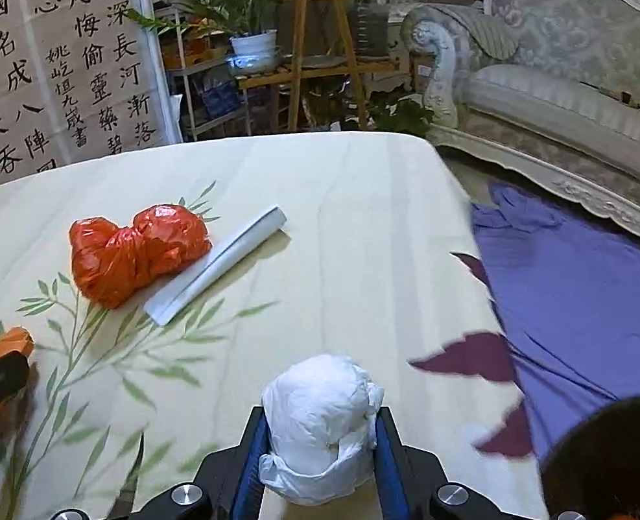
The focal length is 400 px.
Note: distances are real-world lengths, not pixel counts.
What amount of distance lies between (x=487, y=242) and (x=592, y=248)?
42.1 cm

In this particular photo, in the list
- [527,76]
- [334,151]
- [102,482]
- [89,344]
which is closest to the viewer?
[102,482]

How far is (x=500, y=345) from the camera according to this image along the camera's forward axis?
0.163 meters

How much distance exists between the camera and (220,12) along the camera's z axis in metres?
1.132

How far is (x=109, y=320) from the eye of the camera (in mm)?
192

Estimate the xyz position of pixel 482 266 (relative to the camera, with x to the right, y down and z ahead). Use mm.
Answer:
(88, 1, 207)

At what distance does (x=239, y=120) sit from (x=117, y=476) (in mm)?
1606

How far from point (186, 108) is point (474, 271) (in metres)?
1.356

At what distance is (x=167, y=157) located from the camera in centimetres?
35.5

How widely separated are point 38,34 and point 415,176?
1024 mm

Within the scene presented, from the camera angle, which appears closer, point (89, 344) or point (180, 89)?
point (89, 344)

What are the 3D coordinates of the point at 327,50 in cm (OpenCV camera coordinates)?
(2.3, -73.8, 126.5)

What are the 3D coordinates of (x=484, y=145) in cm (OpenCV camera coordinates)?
(65.2, -48.0, 148.1)

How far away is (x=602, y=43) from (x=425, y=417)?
2093mm

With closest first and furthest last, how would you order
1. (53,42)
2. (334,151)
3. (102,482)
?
(102,482) → (334,151) → (53,42)

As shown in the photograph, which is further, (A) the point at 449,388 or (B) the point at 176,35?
(B) the point at 176,35

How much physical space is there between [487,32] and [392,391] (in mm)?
1829

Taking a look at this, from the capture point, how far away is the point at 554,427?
28.14 inches

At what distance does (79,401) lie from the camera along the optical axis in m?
0.152

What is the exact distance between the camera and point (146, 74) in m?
0.999

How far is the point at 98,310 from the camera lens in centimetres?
20.0

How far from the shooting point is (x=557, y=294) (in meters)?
1.022

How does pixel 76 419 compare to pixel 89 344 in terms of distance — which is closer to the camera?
pixel 76 419
